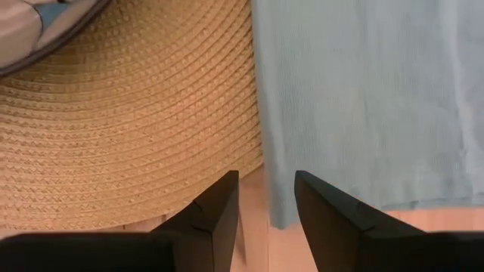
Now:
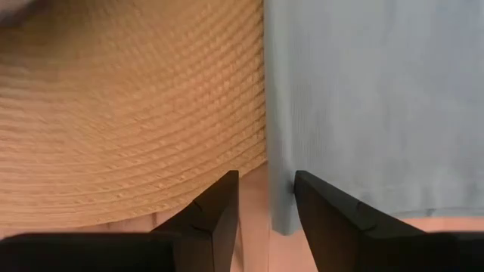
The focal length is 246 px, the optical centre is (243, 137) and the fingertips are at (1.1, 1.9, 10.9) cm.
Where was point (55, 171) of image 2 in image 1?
[75, 181]
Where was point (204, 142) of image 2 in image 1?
[204, 151]
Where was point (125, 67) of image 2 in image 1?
[133, 89]
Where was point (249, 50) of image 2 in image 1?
[241, 69]
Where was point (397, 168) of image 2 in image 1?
[378, 166]
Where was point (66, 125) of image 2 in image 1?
[85, 141]
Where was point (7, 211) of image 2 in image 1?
[35, 217]
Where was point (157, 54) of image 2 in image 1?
[161, 76]
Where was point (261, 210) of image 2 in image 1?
[259, 208]
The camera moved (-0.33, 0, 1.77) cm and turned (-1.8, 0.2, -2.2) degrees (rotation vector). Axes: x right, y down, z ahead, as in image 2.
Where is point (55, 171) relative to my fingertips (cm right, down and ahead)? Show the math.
Same point in image 1: (75, 181)
Lens distortion: small
Corrected for the turn = (75, 181) rotated by (1.8, -0.2, 2.2) degrees = (73, 167)
Shift in x = 73 − 55 = 18 px
Pixels from centre = 73 − 243 = -170 px
Depth = (focal length × move right − pixels from centre × move ahead) / shift = (246 × (-0.33) − (-170) × 1.77) / 18 = (-81.18 − (-300.9)) / 18 = 219.72 / 18 = 12.2 cm
Right of the camera ≈ -9.5 cm
Down from the camera ≈ 1.7 cm
From the fingertips = (right, down, depth) − fingertips = (-9.5, 1.7, 12.2) − (1.1, 1.9, 10.9) = (-10.6, -0.2, 1.3) cm
Between the fingers? no
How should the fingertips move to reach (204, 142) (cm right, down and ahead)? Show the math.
Same point in image 1: (204, 151)
Lens distortion: small
Corrected for the turn = (204, 151) rotated by (1.8, -0.2, 2.2) degrees = (203, 142)
Shift in x = 203 − 204 = -1 px, too small to triangulate
Depth ≈ 12.7 cm
Right of the camera = (x − centre x) × depth / focal length = (204 − 243) × 12.7 / 246 = -2.0 cm
Down from the camera = (y − centre y) × depth / focal length = (142 − 137) × 12.7 / 246 = 0.3 cm
From the fingertips = (right, down, depth) − fingertips = (-2.0, 0.3, 12.7) − (1.1, 1.9, 10.9) = (-3.1, -1.6, 1.8) cm
Between the fingers? no
